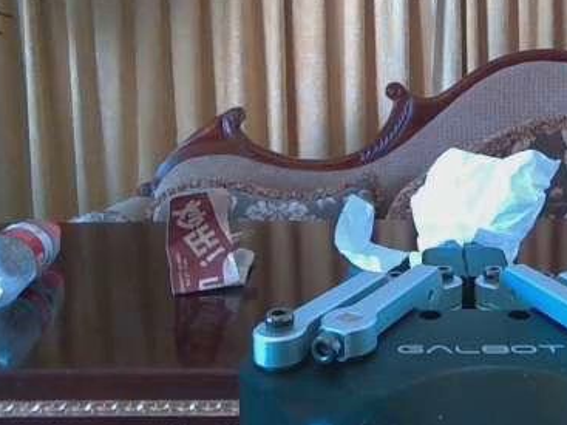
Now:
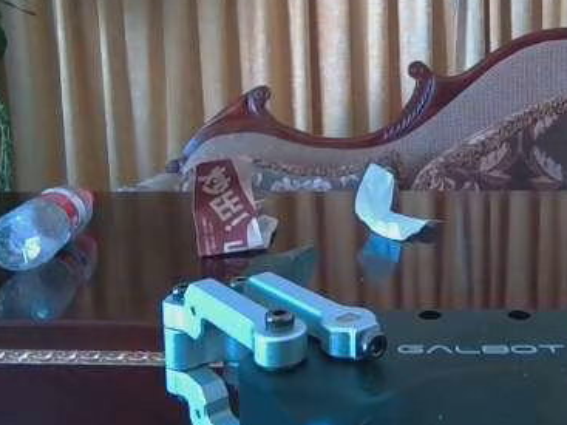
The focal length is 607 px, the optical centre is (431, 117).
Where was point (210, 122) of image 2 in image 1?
[183, 145]
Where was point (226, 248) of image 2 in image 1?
[201, 285]
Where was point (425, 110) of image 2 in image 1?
[403, 132]
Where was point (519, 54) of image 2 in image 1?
[497, 76]
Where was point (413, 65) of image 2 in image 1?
[390, 86]
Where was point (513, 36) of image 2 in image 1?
[490, 57]
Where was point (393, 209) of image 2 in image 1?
[372, 240]
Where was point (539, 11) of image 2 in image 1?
[516, 32]
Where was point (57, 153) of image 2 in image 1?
[23, 176]
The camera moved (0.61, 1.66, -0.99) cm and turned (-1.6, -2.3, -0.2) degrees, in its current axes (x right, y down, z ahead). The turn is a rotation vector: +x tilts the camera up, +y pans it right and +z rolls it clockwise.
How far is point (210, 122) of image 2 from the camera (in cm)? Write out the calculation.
Same point in image 1: (183, 145)
Lens distortion: small
Without the rotation = (183, 145) rotated by (1.6, 2.3, 0.2) degrees = (211, 127)
Parallax in y = 127 - 122 = 5 px, too small to triangulate
Estimated depth ~ 213.5 cm
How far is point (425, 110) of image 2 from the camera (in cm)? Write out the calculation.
Same point in image 1: (403, 132)
Lens distortion: small
Without the rotation = (403, 132) rotated by (1.6, 2.3, 0.2) degrees = (427, 115)
Parallax in y = 115 - 110 = 5 px, too small to triangulate
Estimated depth ~ 212.0 cm
